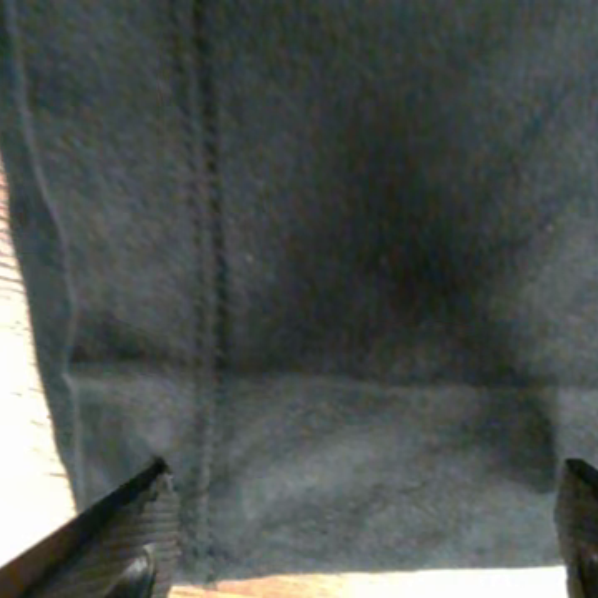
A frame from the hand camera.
Q1. My fingers need to get to the dark cloth at (x=447, y=241). Left or right, up or down, forward or back, by how much each?
A) right by 1.3cm; down by 4.3cm; forward by 1.0cm B) right by 1.3cm; up by 4.3cm; forward by 1.0cm
A1. B)

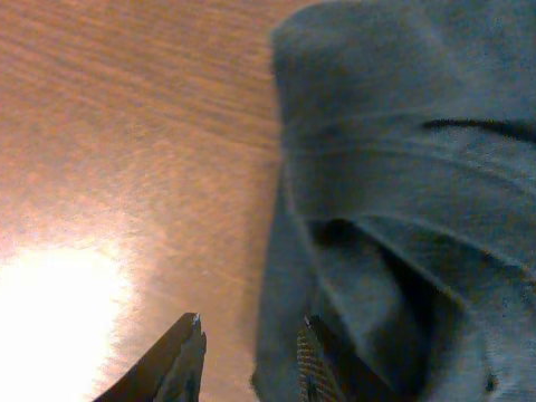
Q2. My fingers need to get to the black garment at (x=439, y=238). Left or right, up or down, forward or back, by how much each?
A) right by 5.2cm; down by 2.0cm; forward by 1.4cm B) left by 5.2cm; up by 2.0cm; forward by 1.4cm C) right by 5.2cm; up by 2.0cm; forward by 1.4cm D) left by 5.2cm; down by 2.0cm; forward by 1.4cm
A2. C)

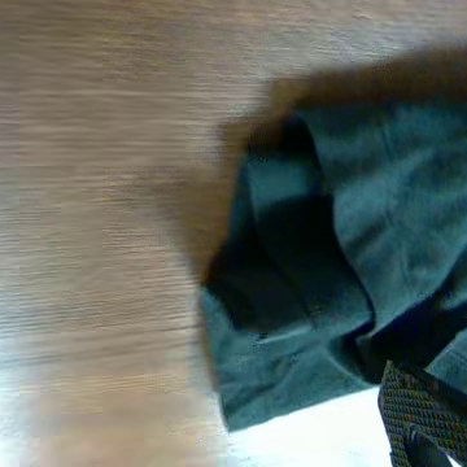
Q3. My fingers need to get to the dark cloth at (x=409, y=254). Left or right, up or down, forward or back, by how much each?
A) left by 7.6cm; up by 0.3cm; forward by 5.4cm B) right by 7.6cm; up by 0.3cm; forward by 5.4cm
A3. B)

